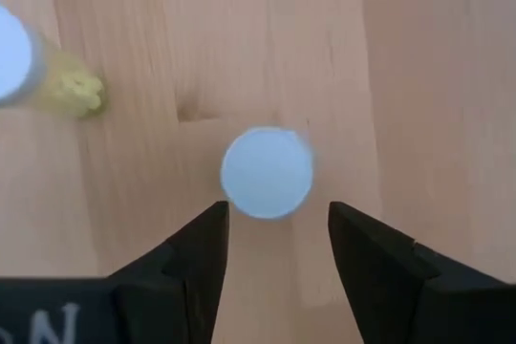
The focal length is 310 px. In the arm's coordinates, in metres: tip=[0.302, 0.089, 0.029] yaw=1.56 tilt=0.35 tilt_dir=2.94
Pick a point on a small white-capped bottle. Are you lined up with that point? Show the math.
Small white-capped bottle: pixel (8, 70)
Where the gripper would land: (266, 212)
Error right in the image ~ -0.071 m
Error up in the image ~ 0.043 m
Image right, in the arm's axes = (cos(yaw), sin(yaw)) = (cos(1.56), sin(1.56)) = (0.011, 1.000)
Image up, in the arm's axes = (-sin(yaw), cos(yaw)) = (-1.000, 0.011)
Move = error right * image right + error up * image up = -0.071 * (0.011, 1.000) + 0.043 * (-1.000, 0.011) = (-0.044, -0.071) m
New position = tip + move = (0.302, 0.089) + (-0.044, -0.071) = (0.258, 0.018) m
Distance to move = sqrt((-0.044)**2 + (-0.071)**2) = 0.084 m
Lined up (within 0.02 m)? 0.084 >= 0.02, so no
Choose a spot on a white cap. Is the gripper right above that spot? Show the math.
White cap: pixel (267, 163)
Where the gripper would land: (266, 212)
Error right in the image ~ -0.007 m
Error up in the image ~ 0.021 m
Image right, in the arm's axes = (cos(yaw), sin(yaw)) = (cos(1.56), sin(1.56)) = (0.011, 1.000)
Image up, in the arm's axes = (-sin(yaw), cos(yaw)) = (-1.000, 0.011)
Move = error right * image right + error up * image up = -0.007 * (0.011, 1.000) + 0.021 * (-1.000, 0.011) = (-0.021, -0.007) m
New position = tip + move = (0.302, 0.089) + (-0.021, -0.007) = (0.281, 0.082) m
Distance to move = sqrt((-0.021)**2 + (-0.007)**2) = 0.022 m
Lined up (within 0.02 m)? 0.022 >= 0.02, so no
